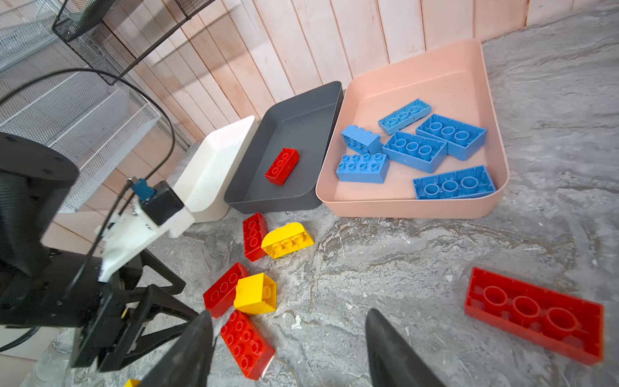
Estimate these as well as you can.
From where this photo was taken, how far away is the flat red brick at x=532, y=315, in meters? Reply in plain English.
The flat red brick at x=532, y=315 sits about 0.17 m away.
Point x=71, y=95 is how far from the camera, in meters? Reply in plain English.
It's about 0.51 m away.
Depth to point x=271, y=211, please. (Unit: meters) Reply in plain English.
Looks like 0.37 m.
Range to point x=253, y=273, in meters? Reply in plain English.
Point x=253, y=273 sits about 0.32 m away.
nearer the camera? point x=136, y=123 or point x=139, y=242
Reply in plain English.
The closer one is point x=139, y=242.
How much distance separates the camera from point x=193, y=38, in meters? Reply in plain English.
0.54 m, roughly.
